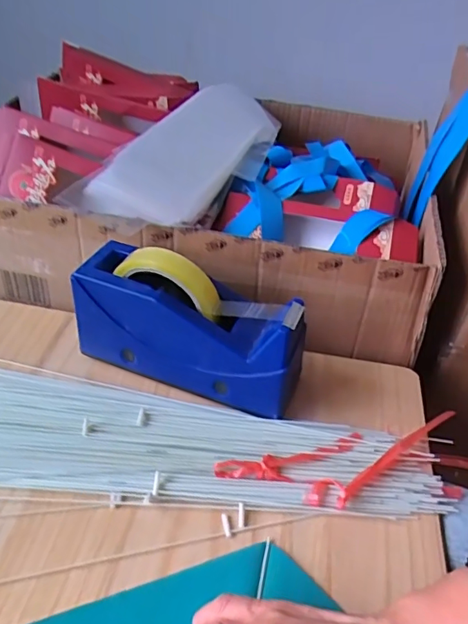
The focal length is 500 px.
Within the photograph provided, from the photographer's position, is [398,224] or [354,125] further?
[354,125]

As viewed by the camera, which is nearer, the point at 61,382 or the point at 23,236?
the point at 61,382

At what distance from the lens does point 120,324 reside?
433mm

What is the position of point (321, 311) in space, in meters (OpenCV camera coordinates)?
(0.086, 0.000, 0.488)

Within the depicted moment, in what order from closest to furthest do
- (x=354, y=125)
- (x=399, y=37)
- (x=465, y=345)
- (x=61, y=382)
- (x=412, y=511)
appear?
(x=412, y=511) → (x=61, y=382) → (x=465, y=345) → (x=399, y=37) → (x=354, y=125)

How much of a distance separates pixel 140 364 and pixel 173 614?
0.204 meters

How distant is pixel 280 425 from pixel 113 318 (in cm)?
17.0

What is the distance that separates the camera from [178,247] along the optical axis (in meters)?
0.491

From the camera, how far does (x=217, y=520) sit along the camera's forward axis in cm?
36.6

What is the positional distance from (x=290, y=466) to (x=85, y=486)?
15.7 cm

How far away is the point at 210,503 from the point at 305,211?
31.4 cm

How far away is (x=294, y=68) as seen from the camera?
76.7 cm

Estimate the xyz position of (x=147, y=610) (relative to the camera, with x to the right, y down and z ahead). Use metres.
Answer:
(-0.054, 0.188, 0.314)

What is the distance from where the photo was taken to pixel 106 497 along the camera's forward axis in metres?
0.370

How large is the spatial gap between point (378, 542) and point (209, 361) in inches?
7.31

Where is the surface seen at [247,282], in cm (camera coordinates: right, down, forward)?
(1.4, -2.9, 49.0)

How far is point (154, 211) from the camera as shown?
1.609ft

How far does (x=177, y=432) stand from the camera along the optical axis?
414 millimetres

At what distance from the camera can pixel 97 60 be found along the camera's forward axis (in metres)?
0.738

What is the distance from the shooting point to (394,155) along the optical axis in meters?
0.806

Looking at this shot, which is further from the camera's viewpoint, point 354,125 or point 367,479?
point 354,125

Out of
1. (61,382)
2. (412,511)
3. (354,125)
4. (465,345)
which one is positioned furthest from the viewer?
(354,125)

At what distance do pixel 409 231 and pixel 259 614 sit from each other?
0.396 m
